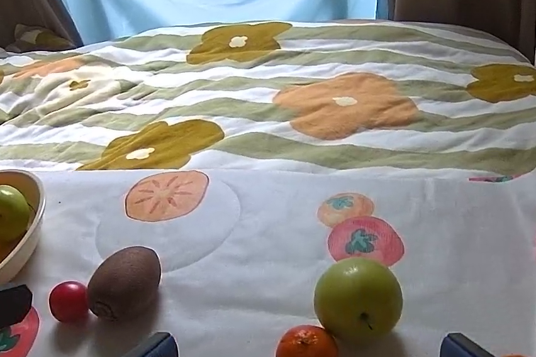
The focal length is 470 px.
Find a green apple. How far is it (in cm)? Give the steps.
Position in the image: (357, 299)
Opposite edges: (314, 299), (402, 299)
Span in the image = 402 − 314 = 88 px
Actual span ≈ 5.3 cm
Distance from the camera = focal length × actual span / span in the image = 470 × 5.3 / 88 = 28.3 cm
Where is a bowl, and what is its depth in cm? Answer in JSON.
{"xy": [11, 257], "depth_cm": 32.4}
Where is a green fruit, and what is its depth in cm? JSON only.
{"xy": [4, 212], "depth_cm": 35.6}
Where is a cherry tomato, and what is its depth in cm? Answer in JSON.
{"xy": [67, 302], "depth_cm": 30.7}
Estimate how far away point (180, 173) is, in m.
0.460
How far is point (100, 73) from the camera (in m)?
1.140
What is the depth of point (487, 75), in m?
0.996
